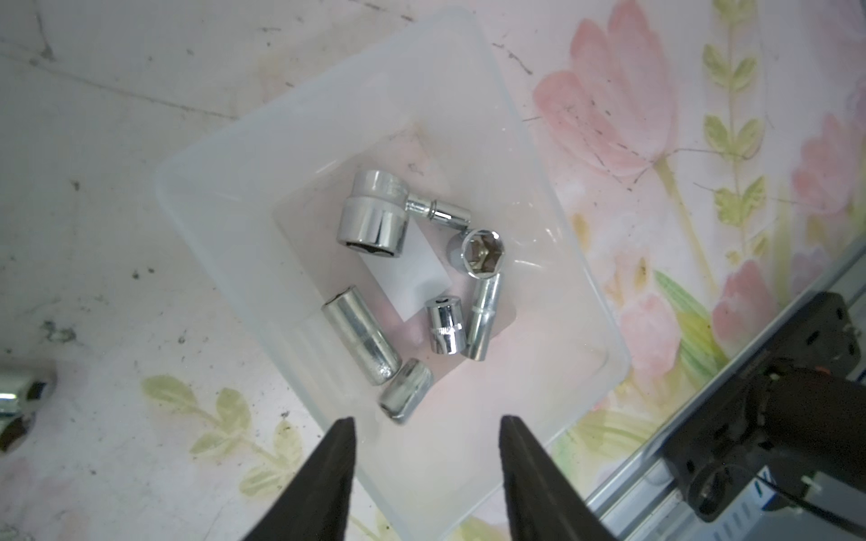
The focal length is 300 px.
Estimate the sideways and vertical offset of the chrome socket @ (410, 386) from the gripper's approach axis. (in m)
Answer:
Left: 0.008 metres and down: 0.034 metres
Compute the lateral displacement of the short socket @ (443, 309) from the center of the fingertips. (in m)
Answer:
Right: 0.009 metres
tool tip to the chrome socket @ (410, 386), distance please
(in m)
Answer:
0.061 metres
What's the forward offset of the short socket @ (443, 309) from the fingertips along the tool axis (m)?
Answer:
0.070 metres
